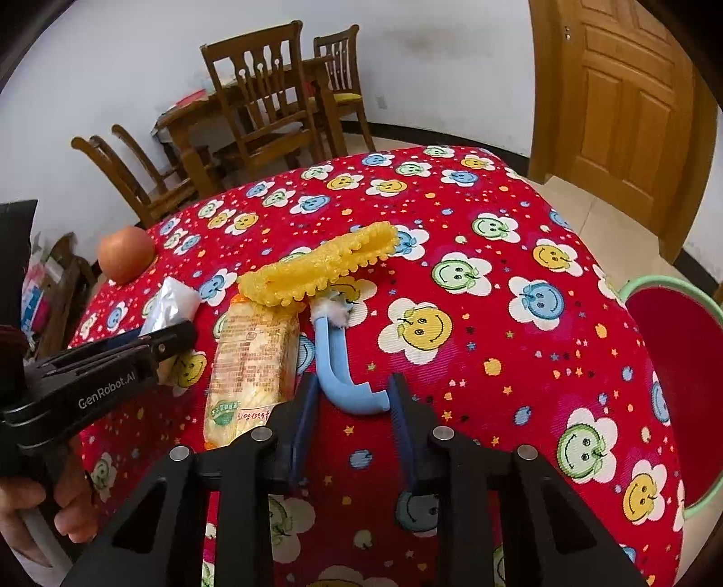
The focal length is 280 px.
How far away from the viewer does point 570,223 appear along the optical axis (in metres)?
0.961

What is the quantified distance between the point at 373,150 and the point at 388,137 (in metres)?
0.369

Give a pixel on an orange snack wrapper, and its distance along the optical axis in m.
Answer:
[253,361], 0.124 m

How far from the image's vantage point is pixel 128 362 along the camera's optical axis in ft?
0.292

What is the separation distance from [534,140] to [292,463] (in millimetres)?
1626

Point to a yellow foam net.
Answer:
(326,262)

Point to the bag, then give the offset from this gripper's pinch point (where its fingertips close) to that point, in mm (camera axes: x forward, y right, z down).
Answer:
(172, 303), offset (29, -124, -40)

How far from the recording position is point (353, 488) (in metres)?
0.098

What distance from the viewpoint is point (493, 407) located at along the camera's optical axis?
0.107m

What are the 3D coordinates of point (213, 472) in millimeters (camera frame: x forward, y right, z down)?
(62, -40, 46)

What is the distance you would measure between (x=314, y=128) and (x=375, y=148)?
80.8cm

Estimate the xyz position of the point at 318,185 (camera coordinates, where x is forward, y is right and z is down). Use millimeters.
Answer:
(270, -38, -129)

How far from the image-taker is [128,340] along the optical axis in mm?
143

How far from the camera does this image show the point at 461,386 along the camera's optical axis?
4.61 inches

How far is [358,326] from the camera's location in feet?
0.491

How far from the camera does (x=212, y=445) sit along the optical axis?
10.2 cm

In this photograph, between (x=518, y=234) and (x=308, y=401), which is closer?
(x=308, y=401)

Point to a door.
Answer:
[624, 113]

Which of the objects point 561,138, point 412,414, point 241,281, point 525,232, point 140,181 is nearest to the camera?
point 412,414

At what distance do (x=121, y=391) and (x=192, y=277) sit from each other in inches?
6.18

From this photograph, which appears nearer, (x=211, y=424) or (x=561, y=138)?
(x=211, y=424)
